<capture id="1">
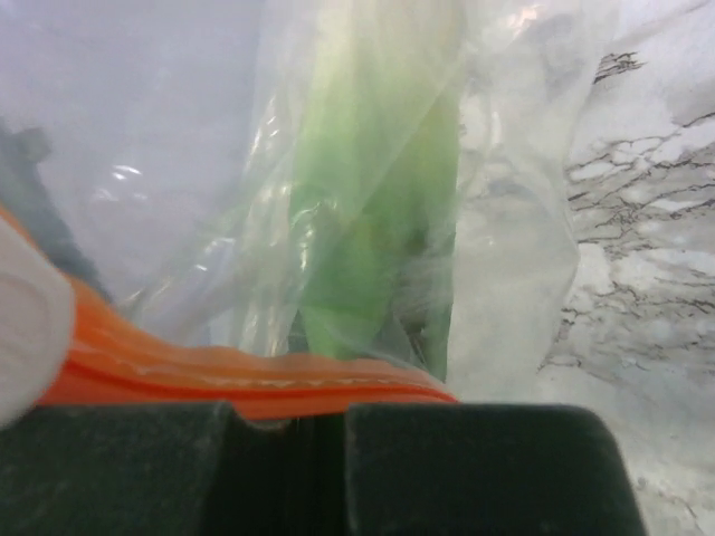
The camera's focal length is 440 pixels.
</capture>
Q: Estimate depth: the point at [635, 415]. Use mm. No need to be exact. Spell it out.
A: Two hundred nineteen millimetres
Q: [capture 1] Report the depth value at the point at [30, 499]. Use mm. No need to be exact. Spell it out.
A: Thirty millimetres
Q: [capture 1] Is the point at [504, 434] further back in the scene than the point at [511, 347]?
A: No
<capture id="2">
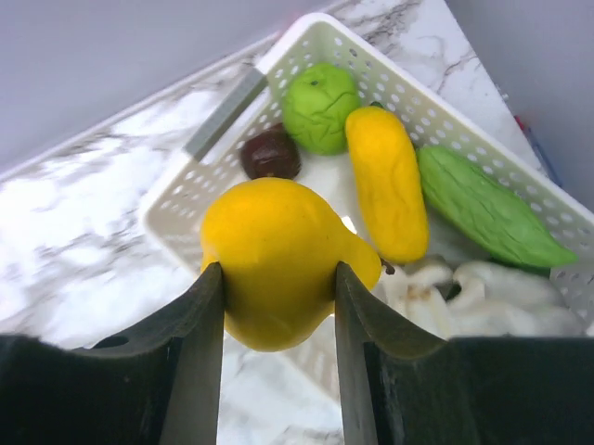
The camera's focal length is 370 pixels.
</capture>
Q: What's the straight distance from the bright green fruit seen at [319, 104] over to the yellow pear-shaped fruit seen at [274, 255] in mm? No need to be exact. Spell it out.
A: One hundred eighty millimetres
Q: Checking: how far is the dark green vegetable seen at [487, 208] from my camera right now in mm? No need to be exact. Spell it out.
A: Two hundred fifty-nine millimetres
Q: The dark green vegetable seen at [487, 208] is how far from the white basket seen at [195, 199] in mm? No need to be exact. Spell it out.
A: Two hundred twenty-eight millimetres
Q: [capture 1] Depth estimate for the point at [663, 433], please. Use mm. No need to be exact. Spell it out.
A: Two hundred eight millimetres
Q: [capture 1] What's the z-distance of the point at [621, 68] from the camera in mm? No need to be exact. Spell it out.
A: Two hundred forty-seven millimetres
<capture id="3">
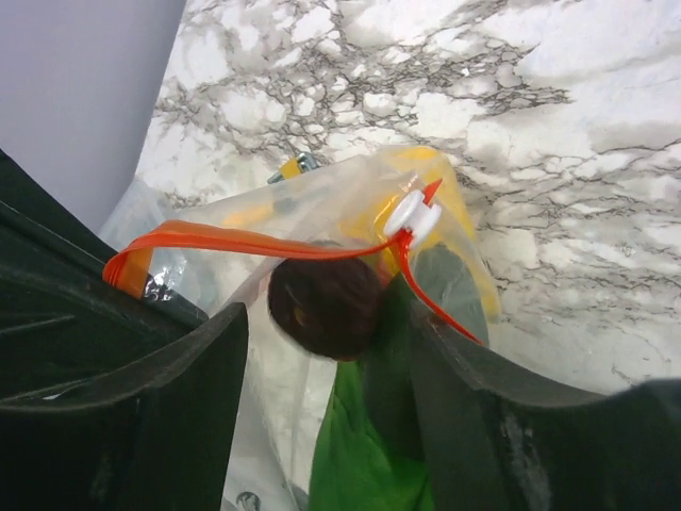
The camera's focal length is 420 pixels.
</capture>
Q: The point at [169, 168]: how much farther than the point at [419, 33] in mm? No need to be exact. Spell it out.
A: One hundred seventy-nine millimetres
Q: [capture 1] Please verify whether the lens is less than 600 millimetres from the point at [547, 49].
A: Yes
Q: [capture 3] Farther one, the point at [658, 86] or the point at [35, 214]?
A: The point at [658, 86]
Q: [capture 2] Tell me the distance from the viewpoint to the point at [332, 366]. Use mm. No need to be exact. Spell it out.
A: Two hundred ninety-eight millimetres
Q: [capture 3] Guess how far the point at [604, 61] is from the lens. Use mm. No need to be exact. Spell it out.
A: Three hundred millimetres
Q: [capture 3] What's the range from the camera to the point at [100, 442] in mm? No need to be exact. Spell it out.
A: Fifty-eight millimetres
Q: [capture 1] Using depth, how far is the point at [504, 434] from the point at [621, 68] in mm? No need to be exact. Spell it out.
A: Two hundred eighty-six millimetres
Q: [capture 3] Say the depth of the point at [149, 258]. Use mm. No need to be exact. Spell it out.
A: One hundred nineteen millimetres
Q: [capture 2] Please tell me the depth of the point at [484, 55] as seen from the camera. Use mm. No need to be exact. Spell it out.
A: Three hundred sixty-two millimetres
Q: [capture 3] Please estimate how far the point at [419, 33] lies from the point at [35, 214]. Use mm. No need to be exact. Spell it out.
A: Three hundred seventy-two millimetres
